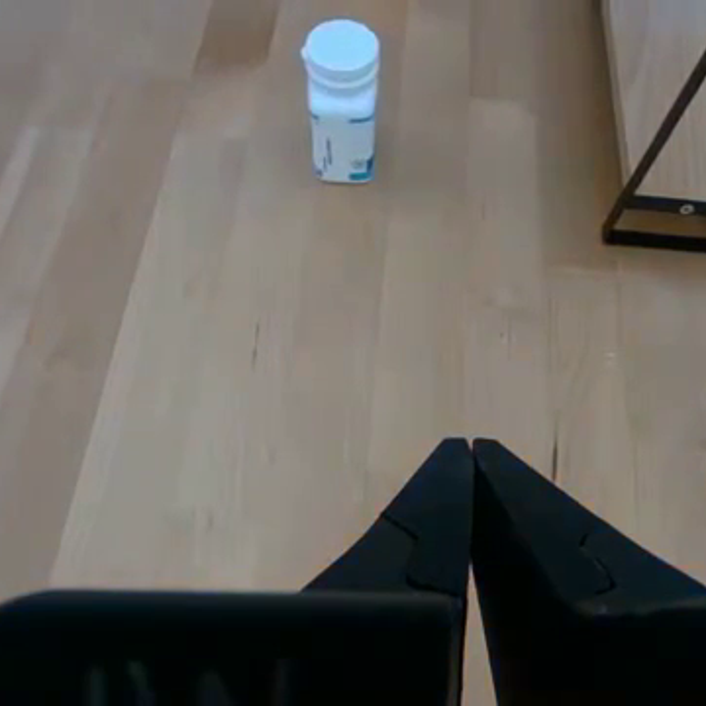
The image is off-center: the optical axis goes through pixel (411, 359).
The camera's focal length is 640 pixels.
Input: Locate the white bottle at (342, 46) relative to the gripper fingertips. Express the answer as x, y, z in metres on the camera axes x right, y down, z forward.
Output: (-0.047, -0.184, 0.222)
